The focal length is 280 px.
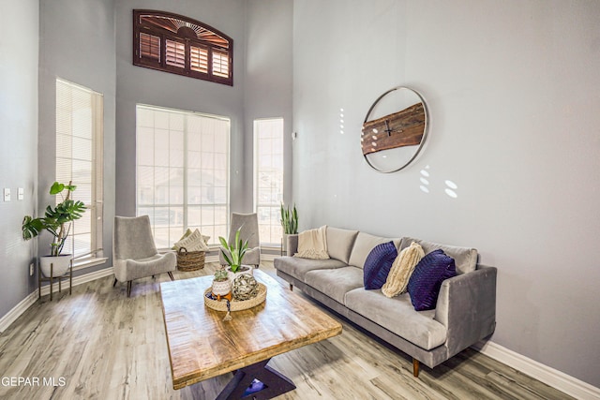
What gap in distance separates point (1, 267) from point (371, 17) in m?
4.58

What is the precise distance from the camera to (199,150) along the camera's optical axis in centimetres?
518

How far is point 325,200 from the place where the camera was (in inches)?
168

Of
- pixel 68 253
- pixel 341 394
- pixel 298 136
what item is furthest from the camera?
pixel 298 136

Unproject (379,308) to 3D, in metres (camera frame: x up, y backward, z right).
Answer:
(-0.82, -2.15, 0.60)

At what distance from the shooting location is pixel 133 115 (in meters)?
4.61

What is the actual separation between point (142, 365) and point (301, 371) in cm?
116

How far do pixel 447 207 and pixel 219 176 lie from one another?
4048 millimetres

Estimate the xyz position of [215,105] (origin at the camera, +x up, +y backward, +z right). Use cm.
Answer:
(176, -528, -158)

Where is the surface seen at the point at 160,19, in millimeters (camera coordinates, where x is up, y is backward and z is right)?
(3083, -4844, -2372)

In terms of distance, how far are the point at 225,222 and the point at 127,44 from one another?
11.0ft

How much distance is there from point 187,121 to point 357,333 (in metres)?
4.41

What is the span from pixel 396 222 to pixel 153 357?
8.31 feet

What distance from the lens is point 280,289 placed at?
7.90 ft

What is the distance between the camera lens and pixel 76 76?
12.4 ft

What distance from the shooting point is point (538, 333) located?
1.97m

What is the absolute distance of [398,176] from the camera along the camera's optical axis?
302 cm

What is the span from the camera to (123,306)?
3.13 metres

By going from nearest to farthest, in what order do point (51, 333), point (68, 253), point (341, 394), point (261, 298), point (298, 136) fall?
point (341, 394), point (261, 298), point (51, 333), point (68, 253), point (298, 136)

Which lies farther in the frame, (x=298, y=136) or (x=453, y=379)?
(x=298, y=136)

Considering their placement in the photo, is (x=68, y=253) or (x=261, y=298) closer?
(x=261, y=298)

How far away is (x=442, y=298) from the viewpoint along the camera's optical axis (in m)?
1.87

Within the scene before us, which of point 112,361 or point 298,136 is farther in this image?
point 298,136
